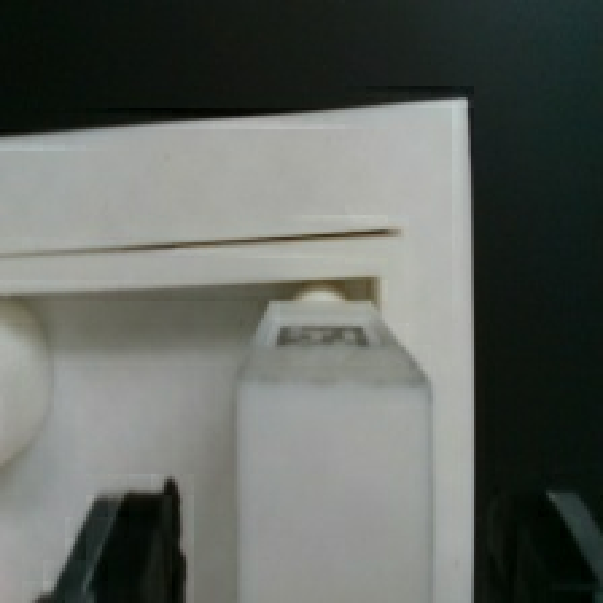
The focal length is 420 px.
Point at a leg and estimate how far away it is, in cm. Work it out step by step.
Pixel: (337, 445)
Opposite edges: (238, 449), (429, 449)
Size in pixels = 429 - 238 = 191 px
True size ≈ 2.9 cm
Distance from the camera = focal length · true size / size in pixels = 420 · 2.9 / 191 = 6.4 cm
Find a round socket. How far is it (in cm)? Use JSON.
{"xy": [318, 292], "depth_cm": 12.9}
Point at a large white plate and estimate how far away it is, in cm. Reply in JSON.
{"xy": [243, 176], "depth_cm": 12.4}
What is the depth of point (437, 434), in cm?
12.7
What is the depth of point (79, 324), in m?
0.155
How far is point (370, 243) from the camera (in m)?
0.124
